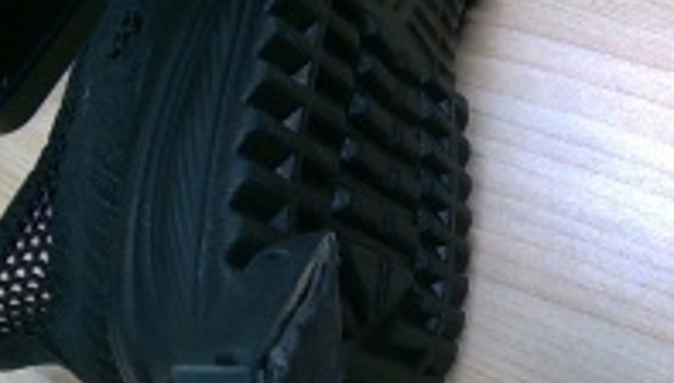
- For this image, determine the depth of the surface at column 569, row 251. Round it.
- Close to 19 cm.
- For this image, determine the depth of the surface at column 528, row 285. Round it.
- Close to 19 cm.
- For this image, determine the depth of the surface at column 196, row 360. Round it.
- Close to 7 cm.
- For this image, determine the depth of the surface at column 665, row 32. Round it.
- Close to 21 cm.
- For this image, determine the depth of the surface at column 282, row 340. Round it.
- Close to 8 cm.
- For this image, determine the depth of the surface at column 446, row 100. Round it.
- Close to 19 cm.
